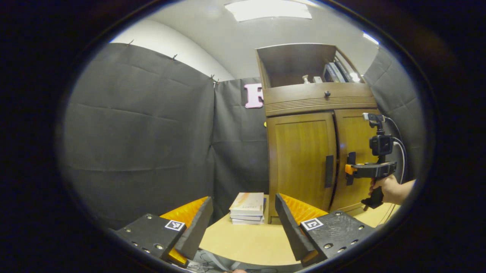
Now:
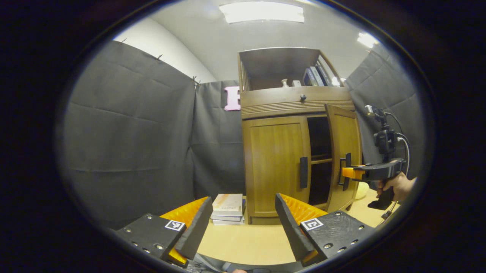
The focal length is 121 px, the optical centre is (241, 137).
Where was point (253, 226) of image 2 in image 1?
[272, 225]
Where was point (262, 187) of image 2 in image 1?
[286, 186]
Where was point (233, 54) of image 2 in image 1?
[249, 51]
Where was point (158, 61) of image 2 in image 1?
[174, 61]
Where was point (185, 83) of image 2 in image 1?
[204, 82]
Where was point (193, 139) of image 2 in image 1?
[215, 137]
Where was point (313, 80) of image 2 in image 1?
[333, 77]
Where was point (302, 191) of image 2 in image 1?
[325, 191]
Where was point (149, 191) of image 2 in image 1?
[168, 189]
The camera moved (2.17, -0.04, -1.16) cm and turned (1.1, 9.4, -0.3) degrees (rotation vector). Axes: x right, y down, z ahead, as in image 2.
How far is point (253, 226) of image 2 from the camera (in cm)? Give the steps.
Same point in image 1: (272, 225)
Lens distortion: too large to triangulate
Depth by eye ~ 49.5 cm
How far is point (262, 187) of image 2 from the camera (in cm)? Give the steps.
Same point in image 1: (286, 186)
Lens distortion: too large to triangulate
Depth by eye ~ 48.2 cm
